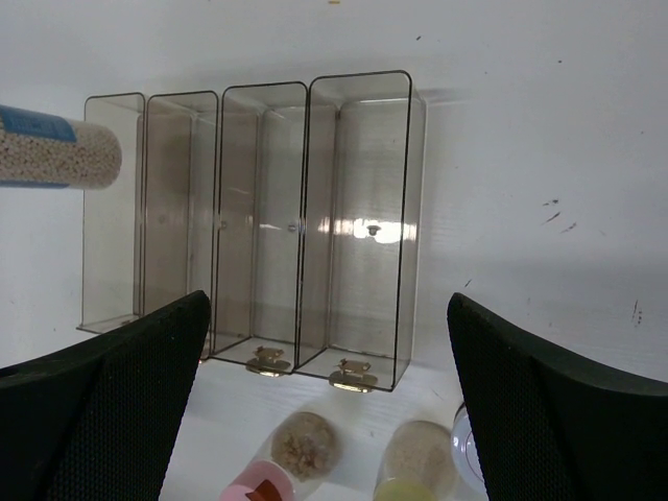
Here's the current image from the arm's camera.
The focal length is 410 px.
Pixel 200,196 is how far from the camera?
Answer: 417 mm
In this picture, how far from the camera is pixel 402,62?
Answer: 339 mm
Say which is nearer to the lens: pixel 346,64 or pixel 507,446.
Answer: Pixel 507,446
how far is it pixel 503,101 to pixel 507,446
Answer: 284 mm
